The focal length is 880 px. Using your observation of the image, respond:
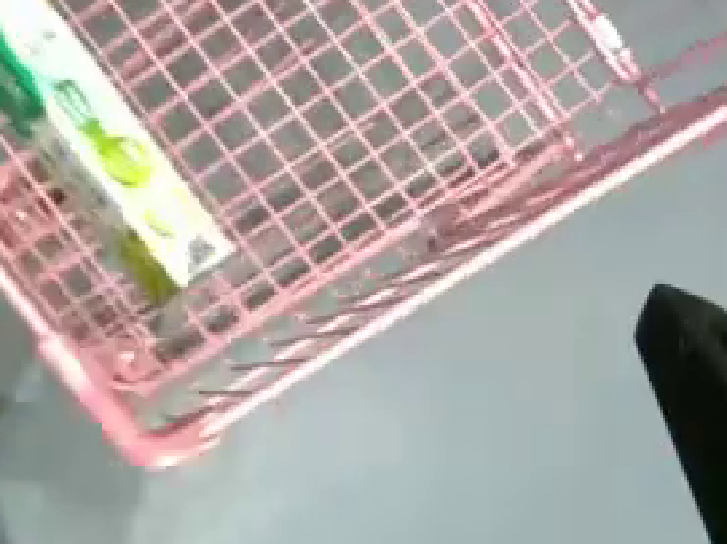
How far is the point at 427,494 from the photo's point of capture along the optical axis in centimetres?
113.7

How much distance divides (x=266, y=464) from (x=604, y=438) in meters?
0.450

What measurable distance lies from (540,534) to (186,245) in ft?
2.850

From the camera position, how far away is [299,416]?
3.588 ft

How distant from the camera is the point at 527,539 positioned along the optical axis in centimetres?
117.3

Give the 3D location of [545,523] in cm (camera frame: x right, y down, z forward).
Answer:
(22.8, 33.0, 118.1)

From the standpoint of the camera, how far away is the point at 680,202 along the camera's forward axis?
4.159ft

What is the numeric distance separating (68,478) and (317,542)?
12.67 inches

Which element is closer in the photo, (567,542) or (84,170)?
(84,170)

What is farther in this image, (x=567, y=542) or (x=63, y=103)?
(x=567, y=542)

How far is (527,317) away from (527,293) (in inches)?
1.23

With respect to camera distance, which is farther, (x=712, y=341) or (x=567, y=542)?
(x=567, y=542)

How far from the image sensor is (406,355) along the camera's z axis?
113.9 centimetres

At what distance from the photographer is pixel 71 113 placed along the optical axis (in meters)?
0.444

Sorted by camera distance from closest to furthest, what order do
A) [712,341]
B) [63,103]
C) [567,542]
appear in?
[712,341]
[63,103]
[567,542]

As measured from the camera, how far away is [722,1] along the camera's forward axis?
53.08 inches

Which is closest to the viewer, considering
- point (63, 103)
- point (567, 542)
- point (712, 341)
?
point (712, 341)

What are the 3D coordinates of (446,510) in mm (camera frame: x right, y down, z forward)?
(98, 307, 1143)

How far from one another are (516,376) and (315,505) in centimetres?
30.9

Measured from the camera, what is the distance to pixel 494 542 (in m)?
1.161

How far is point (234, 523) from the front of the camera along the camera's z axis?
1068 mm

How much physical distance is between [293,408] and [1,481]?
36.7 cm

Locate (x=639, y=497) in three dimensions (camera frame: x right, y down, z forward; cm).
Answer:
(35.3, 30.0, 121.9)
